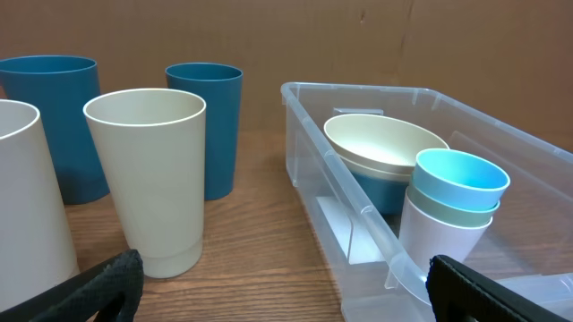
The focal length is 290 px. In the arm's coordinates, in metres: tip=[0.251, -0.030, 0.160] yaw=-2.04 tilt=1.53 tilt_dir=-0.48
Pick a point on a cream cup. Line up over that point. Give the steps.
Cream cup: at (152, 179)
Going straight down, the gripper lands: below the picture
Gap right in the picture ≈ -0.096 m
Gap up in the picture ≈ 0.118 m
Picture right, in the arm's axes = (cos(yaw), sin(yaw)) = (cos(-2.04), sin(-2.04)) = (-0.452, -0.892)
Picture up, in the arm's axes = (-sin(yaw), cos(yaw)) = (0.892, -0.452)
Move = gap right × picture right + gap up × picture up = -0.096 × (-0.452, -0.892) + 0.118 × (0.892, -0.452) = (0.149, 0.032) m
New position = tip + move = (0.251, -0.030) + (0.149, 0.032) = (0.400, 0.002) m
Length of the move = √(0.149² + 0.032²) = 0.152 m
Lined up already (within 0.02 m)? 0.152 ≥ 0.02, so no
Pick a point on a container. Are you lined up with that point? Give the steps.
Container: at (358, 88)
Going straight down, the gripper lands: below the picture
Gap right in the picture ≈ 0.121 m
Gap up in the picture ≈ 0.407 m
Picture right, in the arm's axes = (cos(yaw), sin(yaw)) = (cos(-2.04), sin(-2.04)) = (-0.452, -0.892)
Picture up, in the arm's axes = (-sin(yaw), cos(yaw)) = (0.892, -0.452)
Move = gap right × picture right + gap up × picture up = 0.121 × (-0.452, -0.892) + 0.407 × (0.892, -0.452) = (0.308, -0.292) m
New position = tip + move = (0.251, -0.030) + (0.308, -0.292) = (0.559, -0.322) m
Length of the move = √(0.308² + (-0.292)²) = 0.424 m
Lined up (within 0.02 m)? 0.424 ≥ 0.02, so no
